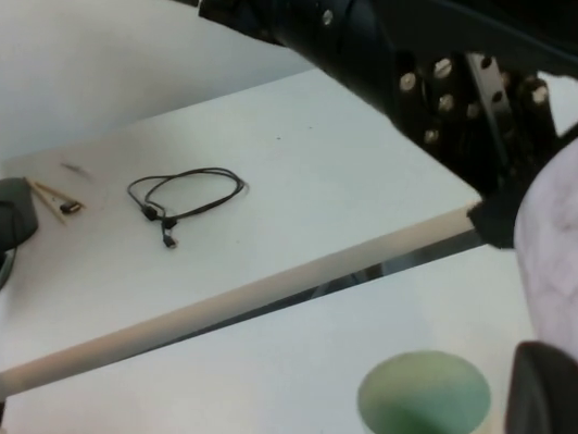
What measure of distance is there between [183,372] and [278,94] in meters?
0.703

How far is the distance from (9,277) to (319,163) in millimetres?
417

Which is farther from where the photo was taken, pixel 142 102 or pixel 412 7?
pixel 142 102

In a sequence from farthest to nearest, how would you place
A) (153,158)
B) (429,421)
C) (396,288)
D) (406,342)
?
1. (153,158)
2. (396,288)
3. (406,342)
4. (429,421)

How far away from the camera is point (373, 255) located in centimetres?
73.8

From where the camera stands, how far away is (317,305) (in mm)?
628

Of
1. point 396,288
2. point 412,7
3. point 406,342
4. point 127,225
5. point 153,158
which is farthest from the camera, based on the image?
point 153,158

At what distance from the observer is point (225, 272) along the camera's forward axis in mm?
722

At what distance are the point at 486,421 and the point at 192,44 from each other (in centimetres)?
98.2

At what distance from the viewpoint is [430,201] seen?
77.1 centimetres

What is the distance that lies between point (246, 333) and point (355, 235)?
192mm

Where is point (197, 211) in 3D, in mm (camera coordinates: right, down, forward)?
(-118, -7, 849)

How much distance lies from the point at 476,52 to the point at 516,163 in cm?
7.2

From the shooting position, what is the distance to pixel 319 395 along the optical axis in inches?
20.67

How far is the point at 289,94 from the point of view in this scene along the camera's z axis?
1171 mm

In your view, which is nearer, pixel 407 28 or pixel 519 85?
pixel 407 28

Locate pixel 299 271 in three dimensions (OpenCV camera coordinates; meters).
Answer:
(0.011, 0.059, 0.711)

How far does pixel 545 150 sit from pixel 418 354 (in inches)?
8.41

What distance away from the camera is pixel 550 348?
4.38 inches

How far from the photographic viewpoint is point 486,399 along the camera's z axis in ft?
1.250

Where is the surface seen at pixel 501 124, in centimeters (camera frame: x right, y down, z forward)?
(8.0, -3.5, 24.6)

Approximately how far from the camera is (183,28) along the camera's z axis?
118.7 centimetres

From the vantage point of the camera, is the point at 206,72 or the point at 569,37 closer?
the point at 569,37
